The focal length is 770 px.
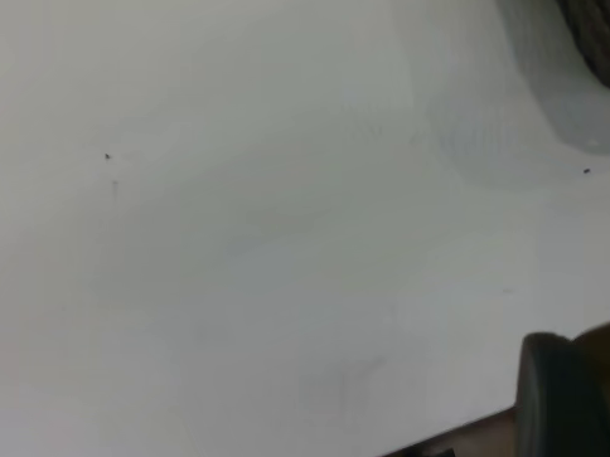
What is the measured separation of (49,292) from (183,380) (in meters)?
0.101

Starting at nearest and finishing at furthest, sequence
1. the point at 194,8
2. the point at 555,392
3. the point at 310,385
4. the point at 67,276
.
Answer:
1. the point at 555,392
2. the point at 310,385
3. the point at 67,276
4. the point at 194,8

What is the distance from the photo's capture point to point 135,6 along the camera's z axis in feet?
1.739

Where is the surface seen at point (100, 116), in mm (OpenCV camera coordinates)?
(-133, -73, 512)

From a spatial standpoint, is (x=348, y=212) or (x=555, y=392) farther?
(x=348, y=212)

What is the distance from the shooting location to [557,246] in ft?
1.489

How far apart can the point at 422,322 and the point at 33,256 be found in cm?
24.3

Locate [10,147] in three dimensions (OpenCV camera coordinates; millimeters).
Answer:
(-189, -52, 513)

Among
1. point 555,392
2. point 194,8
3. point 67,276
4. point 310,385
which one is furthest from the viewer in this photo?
point 194,8

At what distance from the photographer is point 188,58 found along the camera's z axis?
515mm

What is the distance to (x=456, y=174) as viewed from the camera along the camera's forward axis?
473 millimetres

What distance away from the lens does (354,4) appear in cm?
51.2

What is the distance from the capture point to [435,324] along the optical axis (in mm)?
450

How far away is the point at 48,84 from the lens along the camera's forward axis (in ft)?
1.712

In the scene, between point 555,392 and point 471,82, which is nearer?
point 555,392

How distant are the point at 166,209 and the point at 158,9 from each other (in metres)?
0.142

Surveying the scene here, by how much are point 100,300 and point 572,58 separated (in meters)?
0.331

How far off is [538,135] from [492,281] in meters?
0.098

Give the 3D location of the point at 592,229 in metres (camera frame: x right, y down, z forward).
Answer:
(0.172, 0.001, 0.454)

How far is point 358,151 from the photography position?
48.4 centimetres

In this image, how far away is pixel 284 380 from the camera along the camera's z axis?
1.485ft

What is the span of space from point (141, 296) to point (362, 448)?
0.160 metres

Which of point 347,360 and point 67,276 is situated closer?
point 347,360
